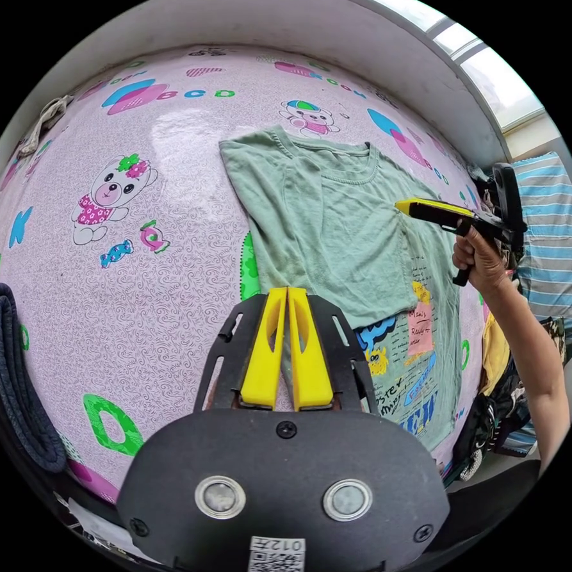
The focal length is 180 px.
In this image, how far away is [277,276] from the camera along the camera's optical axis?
0.613 ft

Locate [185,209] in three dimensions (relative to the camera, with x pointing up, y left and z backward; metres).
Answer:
(0.088, 0.113, -0.176)

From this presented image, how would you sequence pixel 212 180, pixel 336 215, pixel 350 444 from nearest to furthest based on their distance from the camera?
pixel 350 444, pixel 212 180, pixel 336 215

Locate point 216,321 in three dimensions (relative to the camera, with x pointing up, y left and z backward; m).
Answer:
(-0.036, 0.069, -0.171)

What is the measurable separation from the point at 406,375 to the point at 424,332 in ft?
0.264

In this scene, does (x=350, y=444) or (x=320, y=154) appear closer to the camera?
(x=350, y=444)

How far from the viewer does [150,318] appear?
151mm

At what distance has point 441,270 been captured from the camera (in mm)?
305

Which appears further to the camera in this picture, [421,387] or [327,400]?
[421,387]

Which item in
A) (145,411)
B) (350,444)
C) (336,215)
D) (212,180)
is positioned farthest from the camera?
(336,215)

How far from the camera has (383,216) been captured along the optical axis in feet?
0.822

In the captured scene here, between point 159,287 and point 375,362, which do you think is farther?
point 375,362

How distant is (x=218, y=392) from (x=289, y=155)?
281mm

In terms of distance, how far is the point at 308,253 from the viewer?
0.672 feet

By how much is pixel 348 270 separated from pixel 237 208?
6.02 inches

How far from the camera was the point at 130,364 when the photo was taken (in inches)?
5.36

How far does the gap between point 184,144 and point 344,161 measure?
24.8 centimetres

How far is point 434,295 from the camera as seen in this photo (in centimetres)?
27.2

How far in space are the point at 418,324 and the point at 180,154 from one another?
1.431 feet

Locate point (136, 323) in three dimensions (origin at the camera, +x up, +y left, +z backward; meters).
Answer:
(-0.037, 0.153, -0.145)

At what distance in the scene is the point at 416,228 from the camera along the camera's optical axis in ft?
0.950

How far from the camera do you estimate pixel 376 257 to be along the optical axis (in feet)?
0.782

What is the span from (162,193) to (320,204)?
19.2cm
